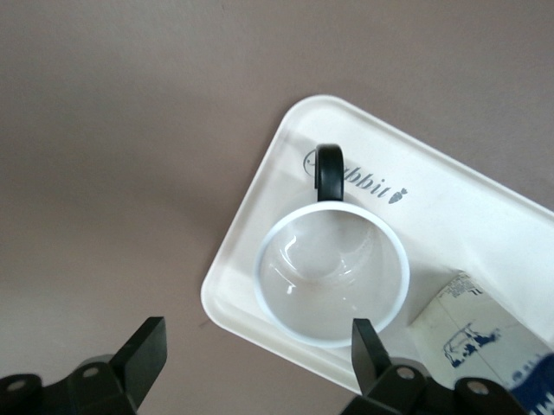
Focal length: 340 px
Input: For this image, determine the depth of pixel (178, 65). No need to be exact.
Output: ~11 in.
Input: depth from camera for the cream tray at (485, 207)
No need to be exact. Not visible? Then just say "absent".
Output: ~11 in.
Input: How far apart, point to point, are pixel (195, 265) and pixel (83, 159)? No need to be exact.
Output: ~5 in.
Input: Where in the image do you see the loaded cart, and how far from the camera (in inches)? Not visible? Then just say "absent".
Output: absent
